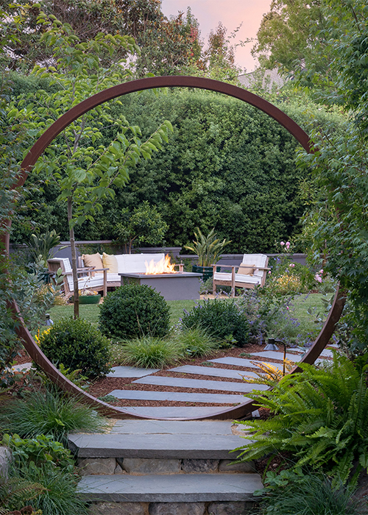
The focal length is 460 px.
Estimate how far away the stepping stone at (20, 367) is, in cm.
423.0
